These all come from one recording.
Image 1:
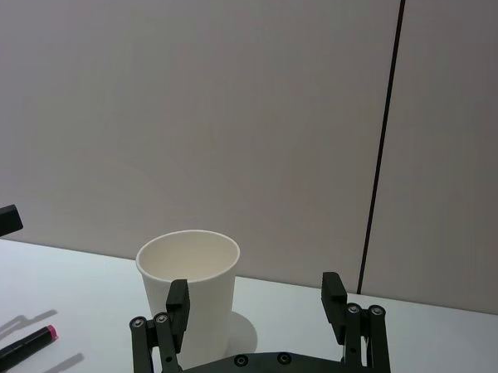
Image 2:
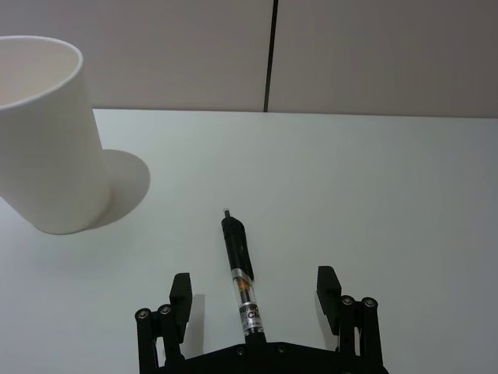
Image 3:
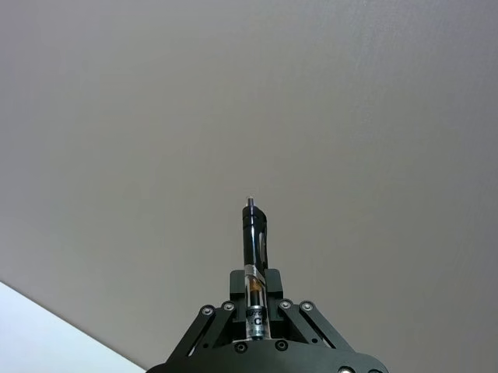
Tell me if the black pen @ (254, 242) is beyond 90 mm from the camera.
yep
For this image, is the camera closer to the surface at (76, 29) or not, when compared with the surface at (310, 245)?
nope
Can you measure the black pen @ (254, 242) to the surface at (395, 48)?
185 mm
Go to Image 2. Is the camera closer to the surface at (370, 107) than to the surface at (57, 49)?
nope
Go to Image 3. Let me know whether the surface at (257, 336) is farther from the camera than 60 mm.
yep
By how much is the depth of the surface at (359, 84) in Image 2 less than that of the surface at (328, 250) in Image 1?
73 mm
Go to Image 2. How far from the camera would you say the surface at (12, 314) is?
197 mm
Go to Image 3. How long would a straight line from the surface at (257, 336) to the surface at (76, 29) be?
379 mm
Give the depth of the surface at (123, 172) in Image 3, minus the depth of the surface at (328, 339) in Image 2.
137 mm
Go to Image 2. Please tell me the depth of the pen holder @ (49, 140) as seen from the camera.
169 mm
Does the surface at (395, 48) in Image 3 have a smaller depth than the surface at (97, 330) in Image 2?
nope
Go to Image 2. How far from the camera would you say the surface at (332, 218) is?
249 mm
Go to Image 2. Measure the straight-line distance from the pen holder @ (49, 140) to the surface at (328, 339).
200 mm
